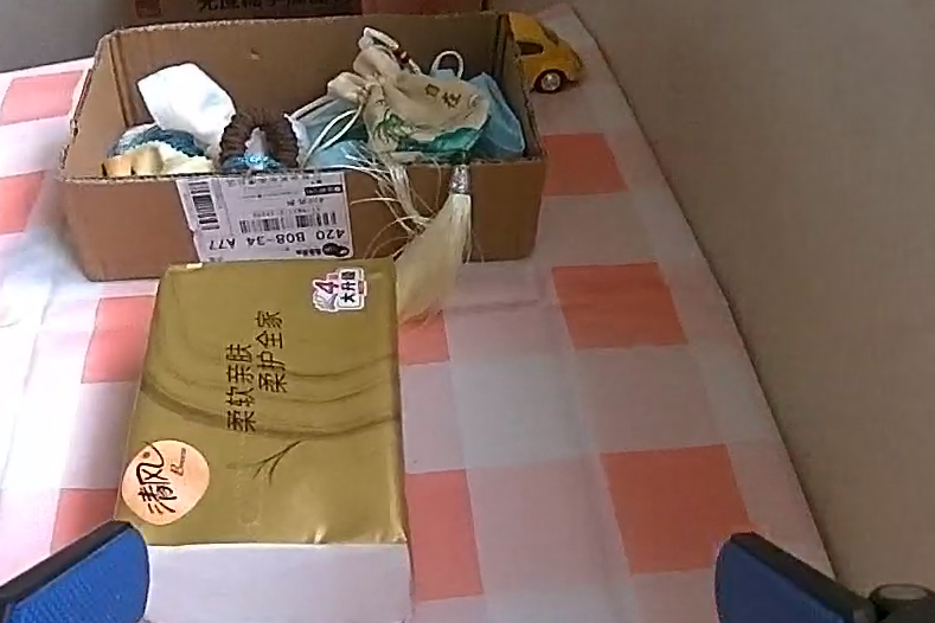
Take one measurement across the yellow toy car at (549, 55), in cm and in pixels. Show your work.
Actual span ≈ 4.7 cm
Endpoints: (537, 19), (560, 88)
Span in the image = √((560 − 537)² + (88 − 19)²) = 73 px
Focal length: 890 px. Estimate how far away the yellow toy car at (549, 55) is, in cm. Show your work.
Depth = focal length × actual span / span in the image = 890 × 4.7 / 73 = 57.3 cm
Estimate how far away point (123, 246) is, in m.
0.404
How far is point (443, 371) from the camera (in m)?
0.386
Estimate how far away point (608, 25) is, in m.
0.579
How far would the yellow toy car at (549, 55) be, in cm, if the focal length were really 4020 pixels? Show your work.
Depth = focal length × actual span / span in the image = 4020 × 4.7 / 73 = 258.8 cm
